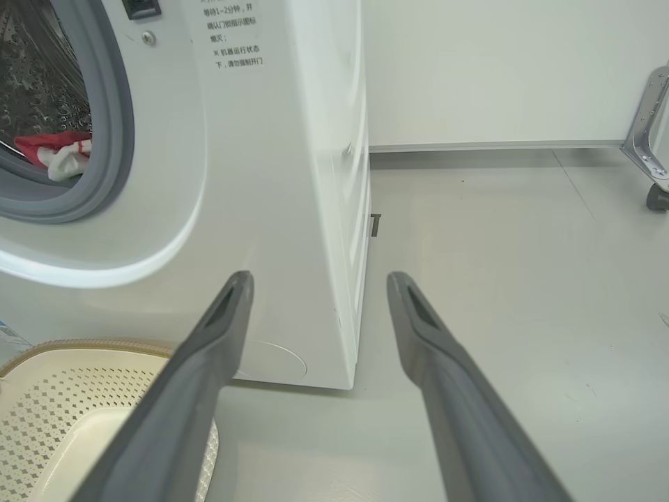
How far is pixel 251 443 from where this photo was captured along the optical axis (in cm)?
40.1

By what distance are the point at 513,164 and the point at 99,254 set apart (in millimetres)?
882

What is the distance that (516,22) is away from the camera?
0.646m

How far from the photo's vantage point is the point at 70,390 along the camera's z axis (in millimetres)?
413

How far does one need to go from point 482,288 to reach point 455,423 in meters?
0.545

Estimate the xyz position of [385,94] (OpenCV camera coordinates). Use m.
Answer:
(0.106, -0.331, 0.759)

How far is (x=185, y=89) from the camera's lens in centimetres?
21.8

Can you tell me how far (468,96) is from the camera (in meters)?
0.738

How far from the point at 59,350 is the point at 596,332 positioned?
70.0 cm

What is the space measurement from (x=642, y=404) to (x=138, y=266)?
57.7 cm

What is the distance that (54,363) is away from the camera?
0.388m

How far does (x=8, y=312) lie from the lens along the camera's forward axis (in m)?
0.406

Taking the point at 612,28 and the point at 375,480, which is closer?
the point at 375,480

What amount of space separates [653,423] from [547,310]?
18.1cm

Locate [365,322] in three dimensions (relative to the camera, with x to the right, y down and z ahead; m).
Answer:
(0.048, 0.112, 0.536)

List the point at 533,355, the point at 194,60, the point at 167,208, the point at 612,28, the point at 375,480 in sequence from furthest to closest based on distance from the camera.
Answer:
the point at 612,28, the point at 533,355, the point at 375,480, the point at 167,208, the point at 194,60

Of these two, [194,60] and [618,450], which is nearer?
[194,60]

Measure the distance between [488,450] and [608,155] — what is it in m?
1.032

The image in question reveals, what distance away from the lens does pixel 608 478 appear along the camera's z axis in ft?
1.106

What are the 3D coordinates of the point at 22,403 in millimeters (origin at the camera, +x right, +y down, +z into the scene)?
(-386, 188, 368)

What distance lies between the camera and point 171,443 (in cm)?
5.5

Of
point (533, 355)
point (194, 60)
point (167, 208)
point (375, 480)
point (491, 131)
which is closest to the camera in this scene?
point (194, 60)
